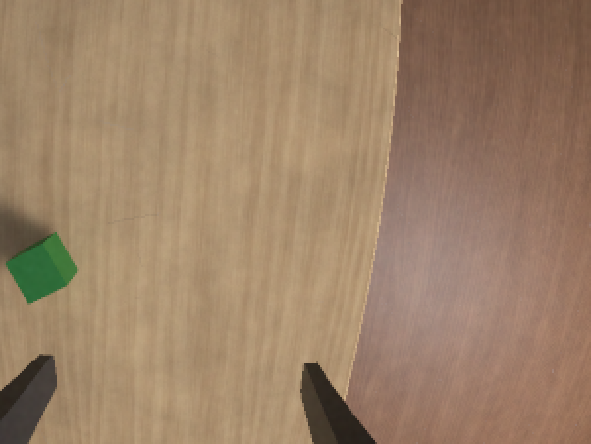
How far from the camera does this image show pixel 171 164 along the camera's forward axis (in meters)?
0.30

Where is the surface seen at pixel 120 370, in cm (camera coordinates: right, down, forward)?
(-12.9, 11.3, 32.6)

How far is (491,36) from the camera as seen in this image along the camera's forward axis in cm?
106.6

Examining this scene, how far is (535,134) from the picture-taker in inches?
45.20

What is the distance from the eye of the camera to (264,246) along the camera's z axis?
327 millimetres

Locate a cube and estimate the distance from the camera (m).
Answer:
(42,268), 0.267 m

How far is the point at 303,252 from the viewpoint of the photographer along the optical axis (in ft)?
1.10

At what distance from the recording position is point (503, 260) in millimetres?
1205

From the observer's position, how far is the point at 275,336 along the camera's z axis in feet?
1.13

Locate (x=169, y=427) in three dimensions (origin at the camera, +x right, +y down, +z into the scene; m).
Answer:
(-0.096, 0.166, 0.345)

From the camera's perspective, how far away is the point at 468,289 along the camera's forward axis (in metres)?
1.20
